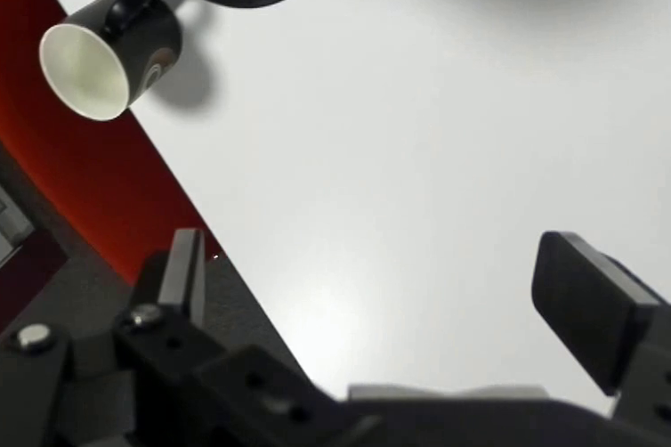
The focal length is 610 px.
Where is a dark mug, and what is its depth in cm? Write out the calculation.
Pixel: (102, 74)
Edges: (54, 91), (173, 12)
Size in the image = sqrt((173 - 54)**2 + (91 - 12)**2) = 143 px
Real size ~ 12.6 cm
Distance from the camera = focal length * real size / size in the image = 610 * 12.6 / 143 = 53.7 cm
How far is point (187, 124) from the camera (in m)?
0.616
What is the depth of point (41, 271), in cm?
223.9
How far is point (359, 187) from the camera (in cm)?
56.8
